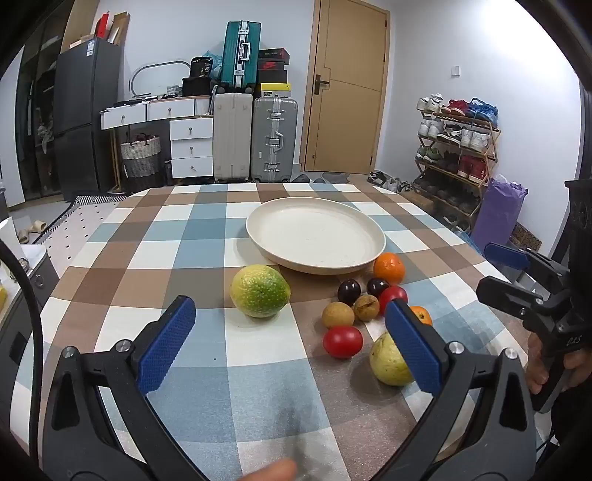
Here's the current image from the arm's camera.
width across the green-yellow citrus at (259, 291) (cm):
5.6
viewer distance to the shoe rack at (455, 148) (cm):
143.9
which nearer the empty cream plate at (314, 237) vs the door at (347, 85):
empty cream plate
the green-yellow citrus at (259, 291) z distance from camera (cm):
20.4
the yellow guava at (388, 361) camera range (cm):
14.8
